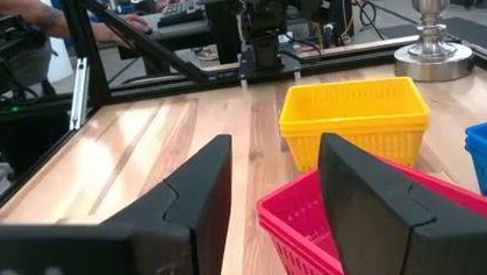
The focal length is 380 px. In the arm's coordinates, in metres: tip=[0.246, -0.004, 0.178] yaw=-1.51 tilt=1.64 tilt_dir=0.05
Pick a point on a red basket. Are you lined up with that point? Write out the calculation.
Red basket: pixel (301, 211)
Spot straight below the gripper: below the image
Gap right in the image ≈ 0.018 m
Gap up in the image ≈ 0.172 m
Image right, in the arm's axes = (cos(yaw), sin(yaw)) = (cos(-1.51), sin(-1.51)) = (0.061, -0.998)
Image up, in the arm's axes = (-sin(yaw), cos(yaw)) = (0.998, 0.061)
Move = gap right * image right + gap up * image up = 0.018 * (0.061, -0.998) + 0.172 * (0.998, 0.061) = (0.173, -0.007) m
Target = tip + move = (0.246, -0.004) + (0.173, -0.007) = (0.419, -0.011) m
Distance to move = sqrt(0.173^2 + (-0.007)^2) = 0.173 m
Lined up (within 0.02 m)? 0.173 >= 0.02, so no
